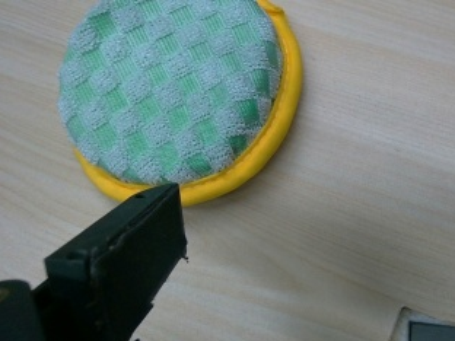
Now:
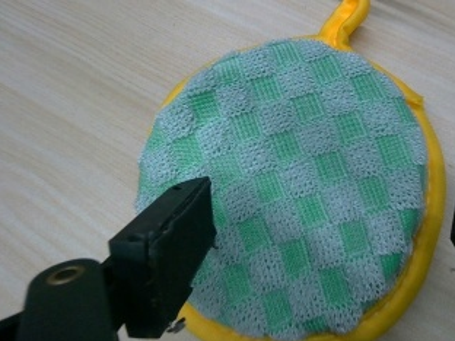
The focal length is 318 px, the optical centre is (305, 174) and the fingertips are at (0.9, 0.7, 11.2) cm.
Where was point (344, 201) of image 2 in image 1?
[211, 72]
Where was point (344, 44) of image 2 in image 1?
out of view
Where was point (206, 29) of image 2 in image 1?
out of view
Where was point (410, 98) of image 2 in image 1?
[268, 7]
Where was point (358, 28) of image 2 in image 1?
out of view
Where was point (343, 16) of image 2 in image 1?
out of view
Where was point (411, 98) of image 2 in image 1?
[270, 7]
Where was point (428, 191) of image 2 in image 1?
[283, 61]
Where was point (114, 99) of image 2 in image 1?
[45, 53]
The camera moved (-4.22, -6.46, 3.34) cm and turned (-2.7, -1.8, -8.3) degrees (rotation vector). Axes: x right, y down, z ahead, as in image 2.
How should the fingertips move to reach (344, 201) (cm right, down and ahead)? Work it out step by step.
Match in image 1: (211, 72)
Lens distortion: small
Corrected for the turn = (211, 72) rotated by (2.7, 1.8, 8.3) degrees = (237, 44)
Disparity in y = 44 − 201 = -157 px
Pixels from centre = 44 − 174 = -130 px
Depth = (focal length × move down − pixels from centre × move ahead) ÷ disparity = (318 × (-6.46) − (-130) × 3.34) ÷ (-157) = (-2054.28 − (-434.2)) ÷ (-157) = -1620.08 ÷ (-157) = 10.3 cm
Right of the camera = (x − centre x) × depth ÷ focal length = (344 − 305) × 10.3 ÷ 318 = 1.3 cm
Down from the camera = (y − centre y) × depth ÷ focal length = (201 − 174) × 10.3 ÷ 318 = 0.9 cm
Offset = (right, down, depth) − fingertips = (1.3, 0.9, 10.3) − (0.9, 0.7, 11.2) = (0.4, 0.2, -0.9) cm
Would the fingertips close on that exact spot? yes
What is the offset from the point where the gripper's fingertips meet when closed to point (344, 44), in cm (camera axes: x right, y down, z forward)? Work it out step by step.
Match in image 1: out of view, so can't triangulate
Depth by eye ≈ 13.8 cm
Right of the camera = (x − centre x) × depth ÷ focal length = (344 − 305) × 13.8 ÷ 318 = 1.7 cm
Down from the camera = (y − centre y) × depth ÷ focal length = (44 − 174) × 13.8 ÷ 318 = -5.6 cm
Offset = (right, down, depth) − fingertips = (1.7, -5.6, 13.8) − (0.9, 0.7, 11.2) = (0.8, -6.3, 2.6) cm
Would the fingertips close on that exact spot? no
